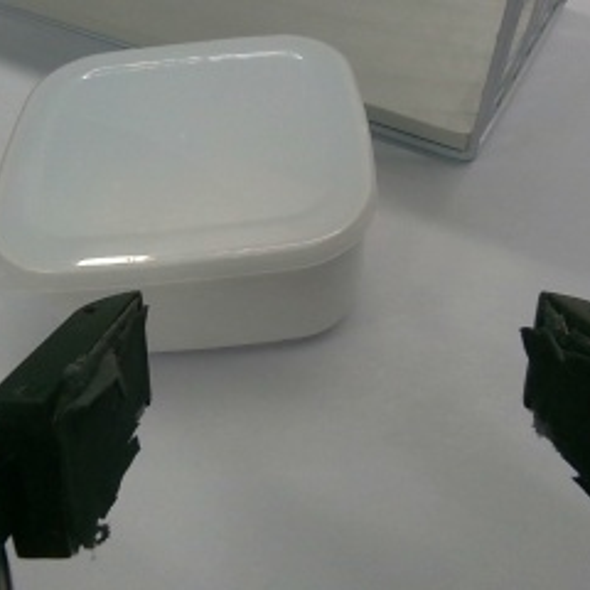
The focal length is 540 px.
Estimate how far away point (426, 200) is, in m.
0.25
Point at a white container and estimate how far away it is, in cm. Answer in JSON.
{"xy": [183, 185], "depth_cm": 17.2}
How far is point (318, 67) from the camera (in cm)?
20.1
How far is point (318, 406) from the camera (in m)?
0.20
